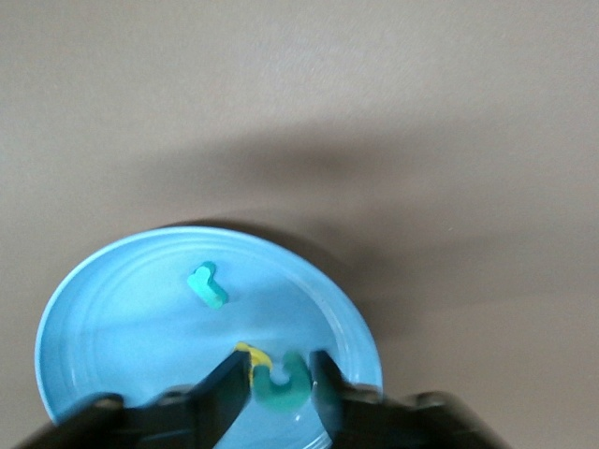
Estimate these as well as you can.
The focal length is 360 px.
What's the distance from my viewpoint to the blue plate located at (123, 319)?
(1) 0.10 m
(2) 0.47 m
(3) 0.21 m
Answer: (3) 0.21 m
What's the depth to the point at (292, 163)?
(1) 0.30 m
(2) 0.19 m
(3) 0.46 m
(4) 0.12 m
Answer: (2) 0.19 m
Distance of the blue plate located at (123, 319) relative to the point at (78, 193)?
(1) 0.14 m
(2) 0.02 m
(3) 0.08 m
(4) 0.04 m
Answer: (3) 0.08 m
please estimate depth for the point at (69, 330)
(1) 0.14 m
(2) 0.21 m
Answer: (2) 0.21 m
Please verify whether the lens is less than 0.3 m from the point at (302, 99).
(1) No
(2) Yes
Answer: (2) Yes
